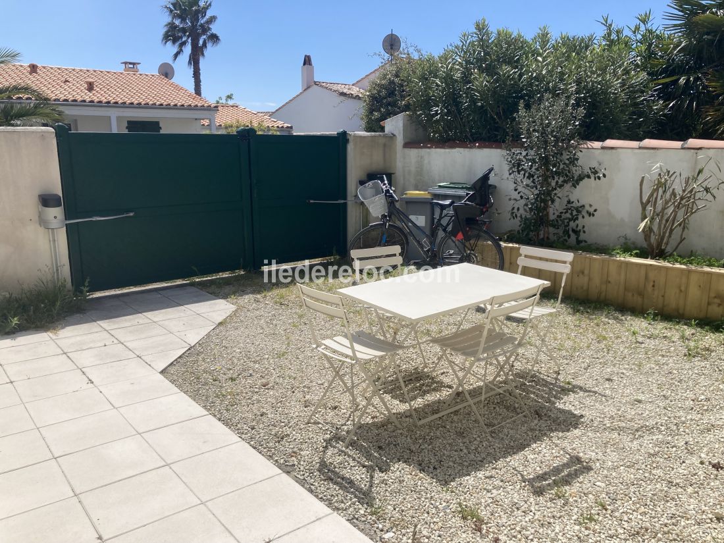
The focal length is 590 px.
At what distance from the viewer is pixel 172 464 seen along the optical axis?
3.49 meters

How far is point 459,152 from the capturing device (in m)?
8.95

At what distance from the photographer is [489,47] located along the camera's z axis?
9.12 m

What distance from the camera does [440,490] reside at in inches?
129

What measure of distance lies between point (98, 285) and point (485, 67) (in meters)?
6.31

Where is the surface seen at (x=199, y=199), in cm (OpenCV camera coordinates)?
(-211, -94, 771)

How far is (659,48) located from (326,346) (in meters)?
9.17

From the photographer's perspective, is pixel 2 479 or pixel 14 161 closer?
pixel 2 479

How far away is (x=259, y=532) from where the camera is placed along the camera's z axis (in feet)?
9.41

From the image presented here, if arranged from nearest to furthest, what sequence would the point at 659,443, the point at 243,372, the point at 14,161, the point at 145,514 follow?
the point at 145,514 → the point at 659,443 → the point at 243,372 → the point at 14,161

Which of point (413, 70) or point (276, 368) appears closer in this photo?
point (276, 368)

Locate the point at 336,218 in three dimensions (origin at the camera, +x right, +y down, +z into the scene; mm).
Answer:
(-399, -818, 9125)

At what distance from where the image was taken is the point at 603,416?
415 centimetres

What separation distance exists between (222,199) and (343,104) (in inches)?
691

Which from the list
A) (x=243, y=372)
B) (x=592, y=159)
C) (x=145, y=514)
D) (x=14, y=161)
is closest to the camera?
(x=145, y=514)

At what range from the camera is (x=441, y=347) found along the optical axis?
4.22 m

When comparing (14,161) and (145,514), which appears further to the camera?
(14,161)

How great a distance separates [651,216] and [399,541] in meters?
5.35

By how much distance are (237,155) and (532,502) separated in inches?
241

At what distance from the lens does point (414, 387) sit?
4680 mm

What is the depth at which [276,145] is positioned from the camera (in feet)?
27.1

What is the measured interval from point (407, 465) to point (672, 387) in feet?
7.88

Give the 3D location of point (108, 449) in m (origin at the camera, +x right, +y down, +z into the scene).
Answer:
(-1.56, 1.09, 3.66)
